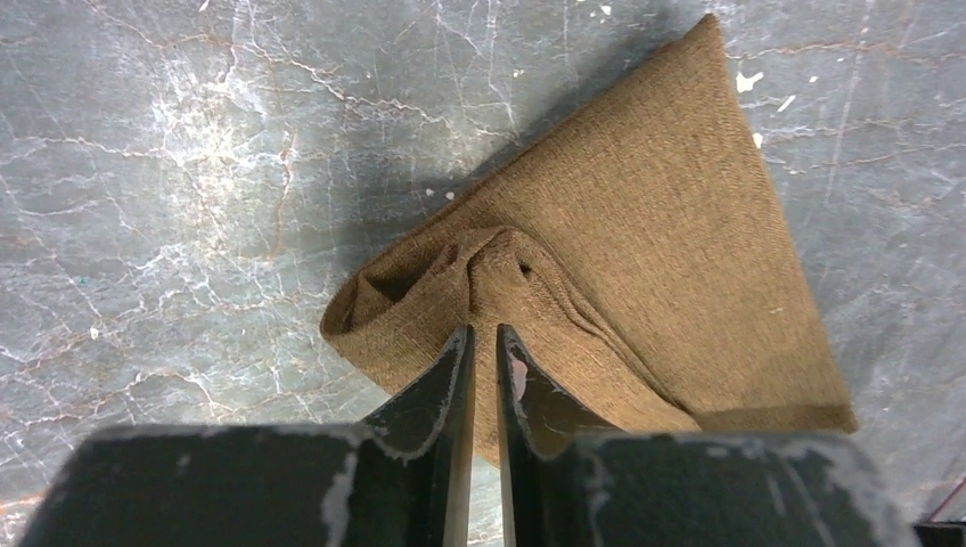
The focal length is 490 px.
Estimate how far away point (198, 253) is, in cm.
15.3
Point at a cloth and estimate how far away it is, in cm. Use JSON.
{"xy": [615, 247], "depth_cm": 18.6}
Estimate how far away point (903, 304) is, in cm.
26.9
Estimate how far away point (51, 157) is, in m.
0.13
